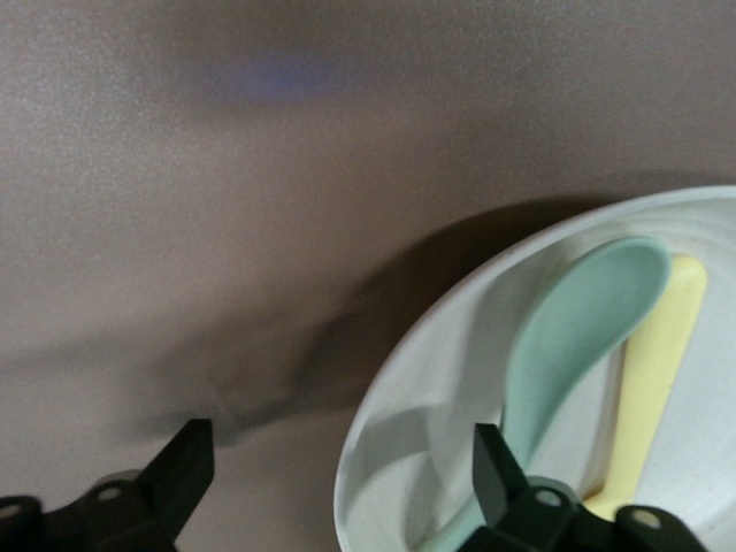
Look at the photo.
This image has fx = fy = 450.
**I want to touch the plate at <403, 482>. How should I move, in my own frame? Roughly is fine. Tell me briefly.**
That's 2cm right, 1cm down and 0cm forward.

